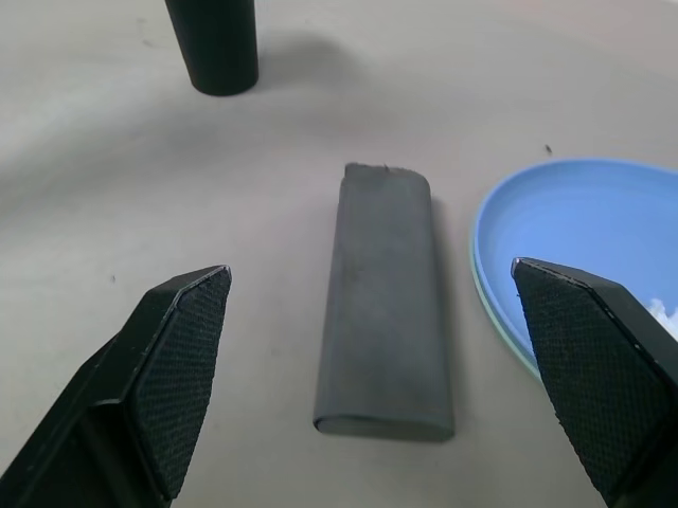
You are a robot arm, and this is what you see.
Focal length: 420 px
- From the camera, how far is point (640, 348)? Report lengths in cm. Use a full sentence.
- Relative to the camera, point (640, 348) sits at a depth of 6.3 cm.
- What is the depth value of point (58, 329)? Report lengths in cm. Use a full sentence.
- The range from the camera to point (58, 329) is 22.8 cm.
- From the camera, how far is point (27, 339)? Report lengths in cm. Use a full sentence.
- From where the picture was taken, point (27, 339) is about 22.4 cm away.
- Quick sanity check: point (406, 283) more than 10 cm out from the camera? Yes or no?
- yes
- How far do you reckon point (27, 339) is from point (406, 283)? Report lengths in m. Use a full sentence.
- The real-world distance between point (27, 339) and point (406, 283) is approximately 0.207 m.
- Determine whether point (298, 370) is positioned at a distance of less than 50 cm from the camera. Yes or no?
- yes
